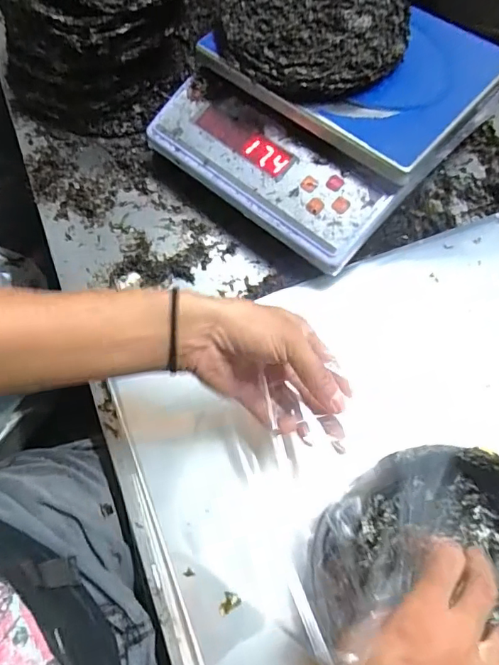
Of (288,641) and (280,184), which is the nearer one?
(288,641)

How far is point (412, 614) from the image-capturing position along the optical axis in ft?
0.976

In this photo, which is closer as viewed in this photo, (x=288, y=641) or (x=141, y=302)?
(x=141, y=302)

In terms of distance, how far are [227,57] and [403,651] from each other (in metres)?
0.523

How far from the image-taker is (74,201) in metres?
0.580

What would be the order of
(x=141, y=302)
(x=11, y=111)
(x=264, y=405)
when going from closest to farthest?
1. (x=141, y=302)
2. (x=264, y=405)
3. (x=11, y=111)

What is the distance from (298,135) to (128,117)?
0.786 ft

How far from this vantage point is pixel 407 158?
0.473 metres

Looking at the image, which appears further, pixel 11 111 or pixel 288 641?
pixel 11 111

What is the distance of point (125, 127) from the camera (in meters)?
0.625

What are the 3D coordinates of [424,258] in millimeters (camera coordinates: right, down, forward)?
(185, -78, 536)

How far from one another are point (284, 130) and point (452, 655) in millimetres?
462

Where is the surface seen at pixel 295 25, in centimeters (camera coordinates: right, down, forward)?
(4.7, -31.8, 51.4)

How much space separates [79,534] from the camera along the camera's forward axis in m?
0.431

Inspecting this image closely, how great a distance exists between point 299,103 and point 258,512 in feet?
1.312

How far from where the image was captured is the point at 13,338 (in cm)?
31.8

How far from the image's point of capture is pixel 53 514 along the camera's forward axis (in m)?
0.437

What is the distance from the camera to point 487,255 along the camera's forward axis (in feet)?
1.778

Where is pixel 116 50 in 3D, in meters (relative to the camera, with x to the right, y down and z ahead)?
(-0.150, -0.317, 0.550)

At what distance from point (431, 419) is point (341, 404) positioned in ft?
0.590

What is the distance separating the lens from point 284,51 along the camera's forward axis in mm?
494

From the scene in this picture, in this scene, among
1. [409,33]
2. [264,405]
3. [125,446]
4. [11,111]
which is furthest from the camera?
[11,111]

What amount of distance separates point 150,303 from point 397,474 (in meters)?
0.230
